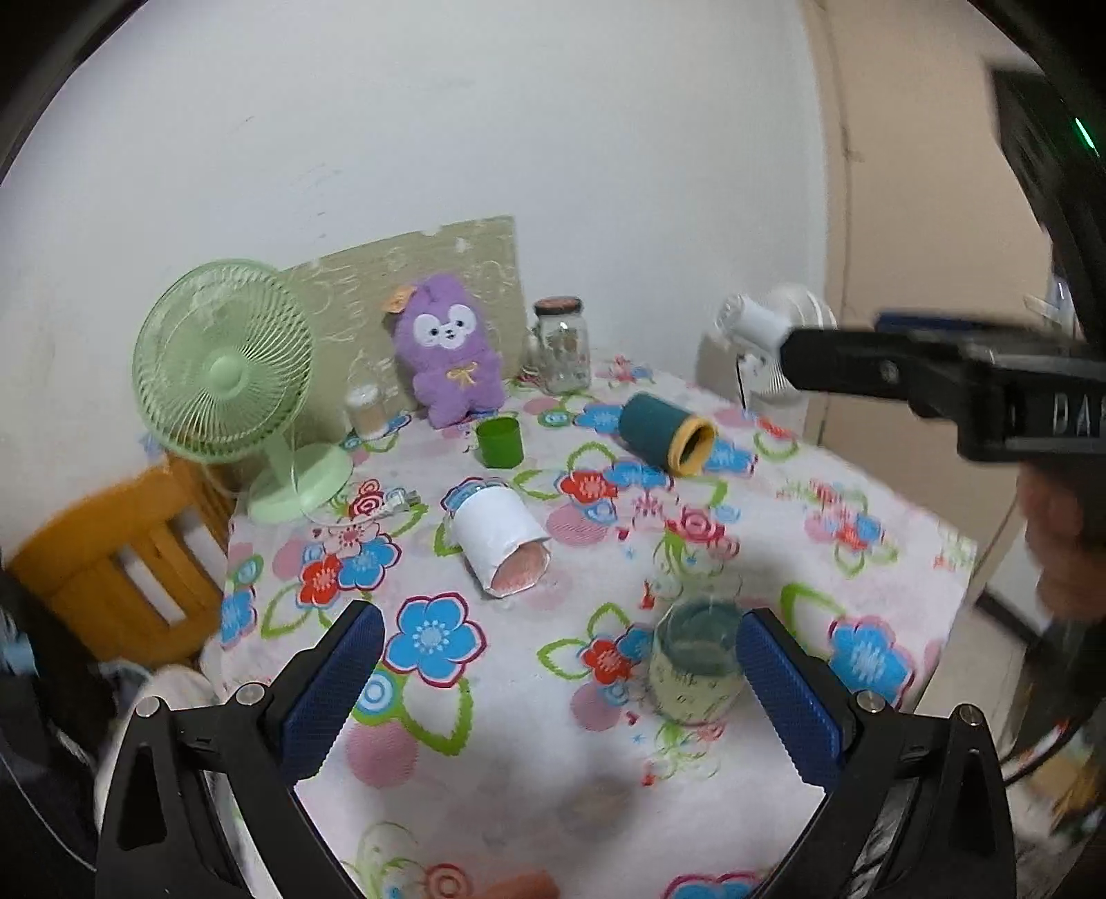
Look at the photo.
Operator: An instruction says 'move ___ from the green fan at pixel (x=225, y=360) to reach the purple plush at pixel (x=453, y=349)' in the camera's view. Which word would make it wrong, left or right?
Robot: Left.
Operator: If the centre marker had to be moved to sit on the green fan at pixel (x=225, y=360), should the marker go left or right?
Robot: Left.
